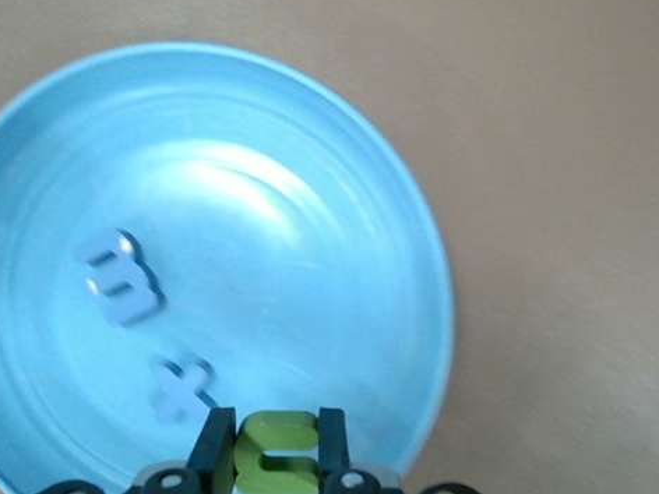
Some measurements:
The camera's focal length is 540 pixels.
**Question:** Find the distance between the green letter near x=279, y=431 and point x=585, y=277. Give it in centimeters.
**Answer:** Around 13.7 cm.

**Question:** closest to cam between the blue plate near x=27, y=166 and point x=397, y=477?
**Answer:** Point x=397, y=477.

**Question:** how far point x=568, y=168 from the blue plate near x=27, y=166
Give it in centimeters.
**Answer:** Around 20.7 cm.

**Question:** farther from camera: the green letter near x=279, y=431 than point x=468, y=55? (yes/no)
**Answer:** No.

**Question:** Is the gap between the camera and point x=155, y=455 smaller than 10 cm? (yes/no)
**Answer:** No.

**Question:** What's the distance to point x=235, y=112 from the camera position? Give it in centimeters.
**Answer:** Around 20.1 cm.

